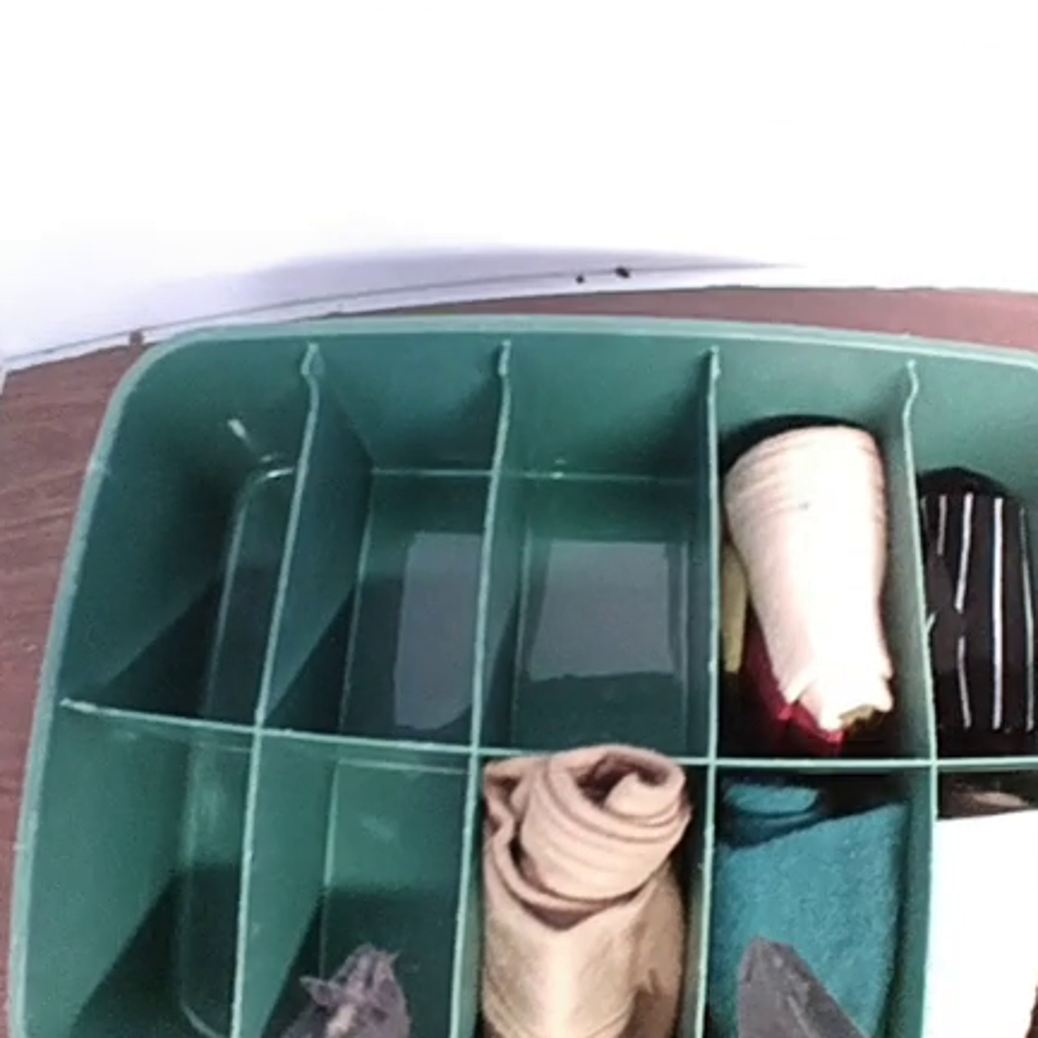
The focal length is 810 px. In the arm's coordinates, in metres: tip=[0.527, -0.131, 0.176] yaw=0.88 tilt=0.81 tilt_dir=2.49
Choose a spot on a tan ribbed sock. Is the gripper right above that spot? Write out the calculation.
Tan ribbed sock: at (583, 823)
Spot straight below the gripper: (591, 930)
Error right in the image: about -0.002 m
Error up in the image: about 0.027 m
Image right, in the arm's axes = (cos(yaw), sin(yaw)) = (cos(0.88), sin(0.88)) = (0.637, 0.771)
Image up, in the arm's axes = (-sin(yaw), cos(yaw)) = (-0.771, 0.637)
Move = error right * image right + error up * image up = -0.002 * (0.637, 0.771) + 0.027 * (-0.771, 0.637) = (-0.022, 0.016) m
Goal = tip + move = (0.527, -0.131) + (-0.022, 0.016) = (0.505, -0.115) m
Length of the move = sqrt((-0.022)^2 + 0.016^2) = 0.027 m
Lined up (within 0.02 m)? 0.027 >= 0.02, so no
